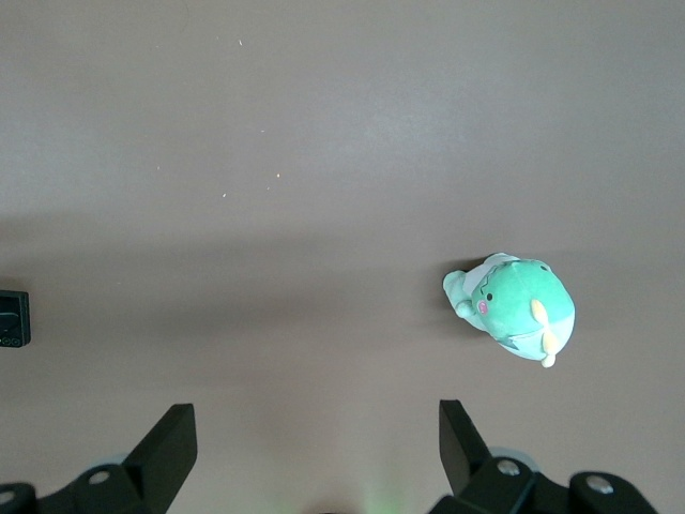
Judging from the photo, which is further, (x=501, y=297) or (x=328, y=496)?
(x=328, y=496)

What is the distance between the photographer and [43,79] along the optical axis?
0.549 meters

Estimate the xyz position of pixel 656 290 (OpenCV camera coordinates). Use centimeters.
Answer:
(46.6, 4.8, 61.4)

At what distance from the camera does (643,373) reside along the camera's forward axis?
0.641m

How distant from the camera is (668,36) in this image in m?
0.543

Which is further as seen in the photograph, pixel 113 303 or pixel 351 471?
pixel 351 471

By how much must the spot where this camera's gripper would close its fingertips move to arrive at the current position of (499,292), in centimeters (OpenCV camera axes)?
(17.8, -2.3, 28.3)

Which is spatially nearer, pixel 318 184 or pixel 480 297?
pixel 480 297

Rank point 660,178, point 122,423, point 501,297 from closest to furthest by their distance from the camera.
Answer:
point 501,297, point 660,178, point 122,423

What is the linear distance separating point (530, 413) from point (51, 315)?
0.751m

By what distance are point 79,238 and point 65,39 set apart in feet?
0.868

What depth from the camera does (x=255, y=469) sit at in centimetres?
66.9

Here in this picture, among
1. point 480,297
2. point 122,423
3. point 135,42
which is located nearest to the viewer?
point 480,297

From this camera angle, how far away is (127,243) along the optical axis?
1.947 feet

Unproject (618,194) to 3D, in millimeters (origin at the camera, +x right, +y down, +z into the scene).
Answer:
(389, -92, 584)

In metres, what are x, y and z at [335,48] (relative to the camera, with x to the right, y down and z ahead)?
(-0.013, -0.277, 0.544)

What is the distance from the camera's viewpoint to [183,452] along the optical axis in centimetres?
14.2

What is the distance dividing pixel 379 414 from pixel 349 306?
7.27 inches

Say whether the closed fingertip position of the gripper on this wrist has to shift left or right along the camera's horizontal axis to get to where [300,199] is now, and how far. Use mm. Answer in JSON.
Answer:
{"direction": "left", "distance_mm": 52}

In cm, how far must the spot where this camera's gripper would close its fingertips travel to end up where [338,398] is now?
50.6

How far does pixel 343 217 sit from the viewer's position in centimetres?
58.9

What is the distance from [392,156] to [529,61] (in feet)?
0.721

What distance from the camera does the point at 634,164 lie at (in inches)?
22.68

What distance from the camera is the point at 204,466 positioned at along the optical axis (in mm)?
667

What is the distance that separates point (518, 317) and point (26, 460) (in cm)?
77.8

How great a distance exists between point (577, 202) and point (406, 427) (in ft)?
1.396

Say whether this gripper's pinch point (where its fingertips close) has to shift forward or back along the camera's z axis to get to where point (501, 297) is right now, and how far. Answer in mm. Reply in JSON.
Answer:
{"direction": "forward", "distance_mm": 280}
